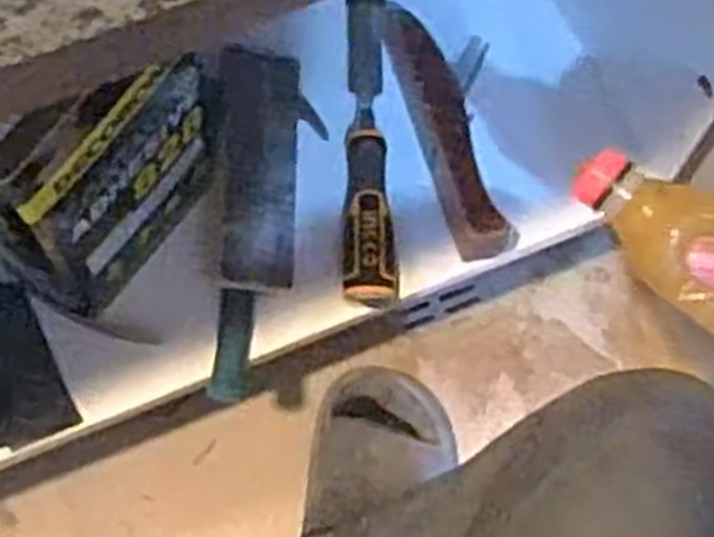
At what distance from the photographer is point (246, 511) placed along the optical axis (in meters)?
0.922

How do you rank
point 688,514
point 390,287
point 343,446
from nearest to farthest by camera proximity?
point 688,514, point 390,287, point 343,446

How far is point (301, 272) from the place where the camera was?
0.800 m

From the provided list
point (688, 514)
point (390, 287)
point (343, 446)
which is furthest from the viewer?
point (343, 446)

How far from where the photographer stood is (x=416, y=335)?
0.979 meters

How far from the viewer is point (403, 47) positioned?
0.863m

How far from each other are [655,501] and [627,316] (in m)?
0.559

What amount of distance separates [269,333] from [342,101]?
193mm

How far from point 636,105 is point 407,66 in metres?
0.191

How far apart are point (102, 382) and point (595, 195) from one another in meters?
0.400

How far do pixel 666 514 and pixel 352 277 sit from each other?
0.393 metres

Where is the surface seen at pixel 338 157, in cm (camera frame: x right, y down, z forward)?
(-1.4, -8.3, 83.8)

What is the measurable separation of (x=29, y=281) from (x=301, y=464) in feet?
0.915

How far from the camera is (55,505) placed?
0.922m

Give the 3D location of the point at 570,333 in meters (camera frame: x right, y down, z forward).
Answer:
(0.189, 0.058, 0.983)

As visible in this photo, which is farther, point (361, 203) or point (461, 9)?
point (461, 9)

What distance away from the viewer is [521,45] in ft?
2.977

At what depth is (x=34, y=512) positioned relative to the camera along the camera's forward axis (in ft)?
3.019

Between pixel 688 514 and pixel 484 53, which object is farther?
pixel 484 53

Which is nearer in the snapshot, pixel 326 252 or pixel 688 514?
pixel 688 514

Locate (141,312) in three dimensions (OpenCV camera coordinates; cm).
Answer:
(-15.8, 3.2, 80.9)

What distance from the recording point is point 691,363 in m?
0.957

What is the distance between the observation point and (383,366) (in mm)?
961
